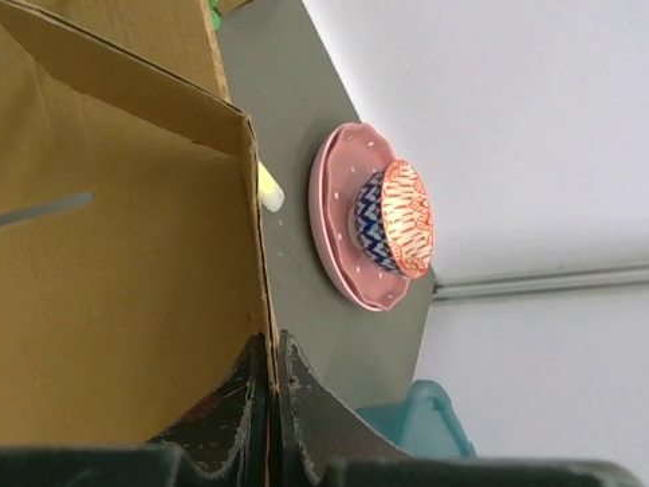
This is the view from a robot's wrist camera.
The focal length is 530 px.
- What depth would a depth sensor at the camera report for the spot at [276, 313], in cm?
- Roughly 44.9 cm
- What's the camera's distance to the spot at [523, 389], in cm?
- Roughly 67.9 cm
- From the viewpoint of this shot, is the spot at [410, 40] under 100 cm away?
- Yes
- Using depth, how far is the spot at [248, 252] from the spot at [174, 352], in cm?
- Roughly 4.2 cm
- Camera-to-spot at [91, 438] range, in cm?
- Roughly 17.8 cm
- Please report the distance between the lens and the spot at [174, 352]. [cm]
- Roughly 16.6 cm
